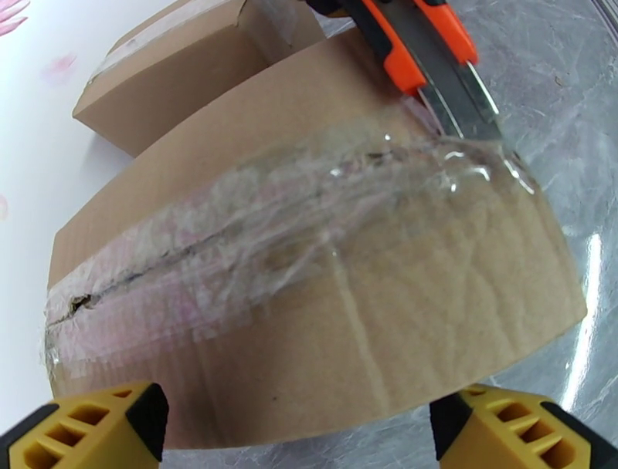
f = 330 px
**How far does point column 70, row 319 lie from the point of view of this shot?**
5.1 inches

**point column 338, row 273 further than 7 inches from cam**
no

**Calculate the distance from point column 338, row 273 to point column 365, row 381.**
1.1 inches

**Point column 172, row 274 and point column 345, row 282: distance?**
2.4 inches

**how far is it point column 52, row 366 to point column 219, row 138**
6.2 inches

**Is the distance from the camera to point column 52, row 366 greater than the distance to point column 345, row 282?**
yes

